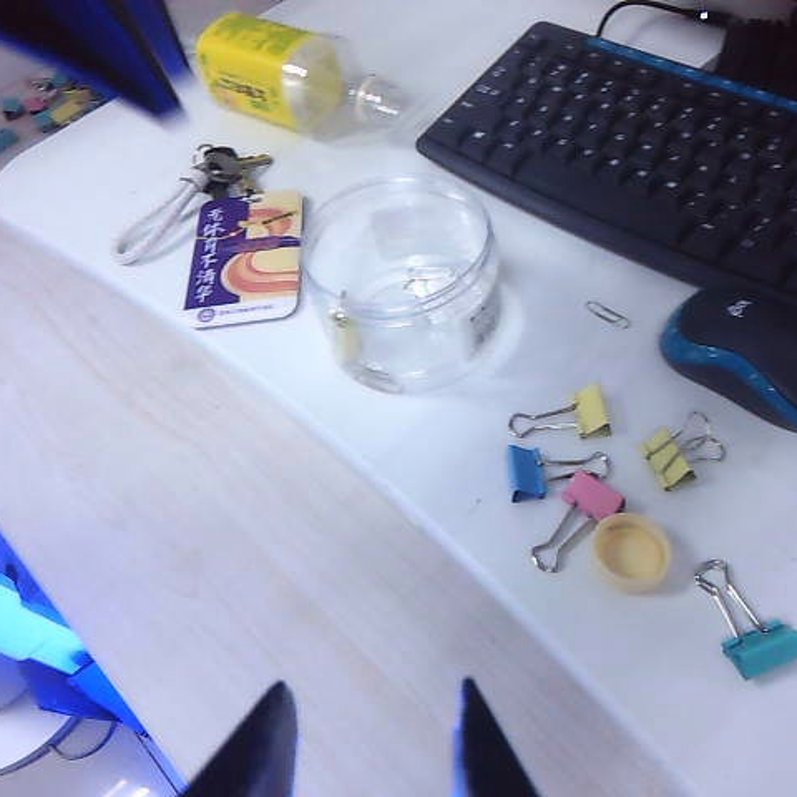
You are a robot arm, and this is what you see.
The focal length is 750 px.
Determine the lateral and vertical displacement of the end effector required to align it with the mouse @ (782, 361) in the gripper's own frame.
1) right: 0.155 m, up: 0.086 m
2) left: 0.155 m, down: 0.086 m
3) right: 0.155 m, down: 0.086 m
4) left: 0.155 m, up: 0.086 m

3) right: 0.155 m, down: 0.086 m

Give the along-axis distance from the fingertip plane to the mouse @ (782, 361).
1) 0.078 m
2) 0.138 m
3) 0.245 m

3) 0.245 m

